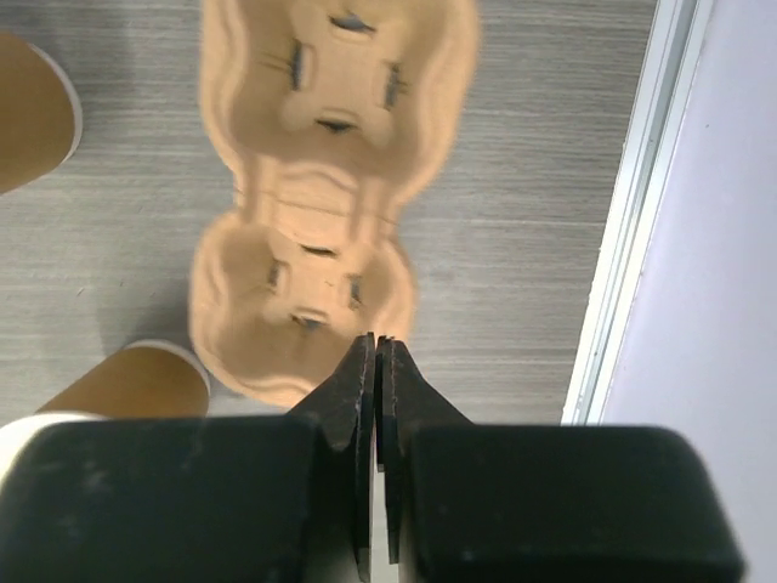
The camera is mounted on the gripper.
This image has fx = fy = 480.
(1) I want to know the distance between the gripper fingertips and the tan pulp holder at (333, 100). Roughly is fine.
Solution: 12 cm
(2) So how far away from us is the cup at (41, 120) in this picture? Roughly is fine.
Solution: 20 cm
(3) Left or right: where is the cup at (41, 120) relative to the jaws?
Solution: left
